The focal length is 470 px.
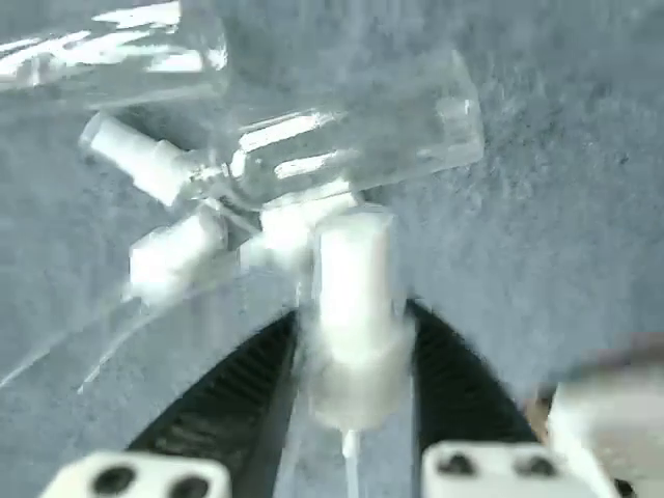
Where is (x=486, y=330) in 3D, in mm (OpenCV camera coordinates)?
(75, 40, 229)

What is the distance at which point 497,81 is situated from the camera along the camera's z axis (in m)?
0.182

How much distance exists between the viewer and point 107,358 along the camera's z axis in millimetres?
257

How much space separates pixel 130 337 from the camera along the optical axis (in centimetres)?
25.0

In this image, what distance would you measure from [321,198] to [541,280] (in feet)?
0.358

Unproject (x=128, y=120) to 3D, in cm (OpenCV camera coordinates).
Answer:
(-8.7, -5.4, 20.0)

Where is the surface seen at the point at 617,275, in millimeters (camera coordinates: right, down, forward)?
(130, 12, 213)

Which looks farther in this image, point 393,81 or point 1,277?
point 1,277

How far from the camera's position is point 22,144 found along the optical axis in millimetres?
209

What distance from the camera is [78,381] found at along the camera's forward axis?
26.6 centimetres

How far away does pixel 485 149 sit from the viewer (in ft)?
0.636

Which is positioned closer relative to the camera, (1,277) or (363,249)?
(363,249)

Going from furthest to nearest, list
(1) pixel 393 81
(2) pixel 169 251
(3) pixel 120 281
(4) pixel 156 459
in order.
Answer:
(3) pixel 120 281
(2) pixel 169 251
(1) pixel 393 81
(4) pixel 156 459

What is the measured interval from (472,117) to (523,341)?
0.113 meters

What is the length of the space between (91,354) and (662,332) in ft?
0.954

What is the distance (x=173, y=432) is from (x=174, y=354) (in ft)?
0.580

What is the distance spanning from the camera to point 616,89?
0.180 metres

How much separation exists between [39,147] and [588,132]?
234 millimetres

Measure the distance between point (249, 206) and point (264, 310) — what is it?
0.187 ft

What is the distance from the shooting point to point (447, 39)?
177 millimetres

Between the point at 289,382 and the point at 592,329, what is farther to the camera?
the point at 592,329

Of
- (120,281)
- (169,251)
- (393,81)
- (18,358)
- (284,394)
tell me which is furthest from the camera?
(18,358)

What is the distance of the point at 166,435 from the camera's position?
8.5cm
